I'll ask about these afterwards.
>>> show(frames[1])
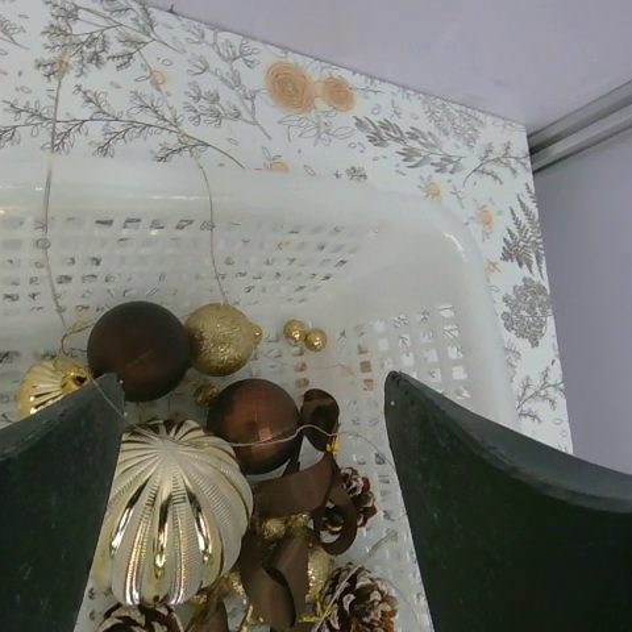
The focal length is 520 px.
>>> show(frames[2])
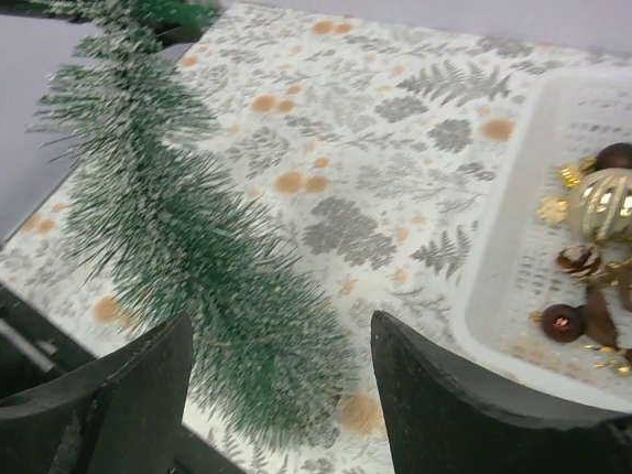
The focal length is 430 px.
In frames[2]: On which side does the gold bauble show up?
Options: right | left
right
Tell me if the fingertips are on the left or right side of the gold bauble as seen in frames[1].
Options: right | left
right
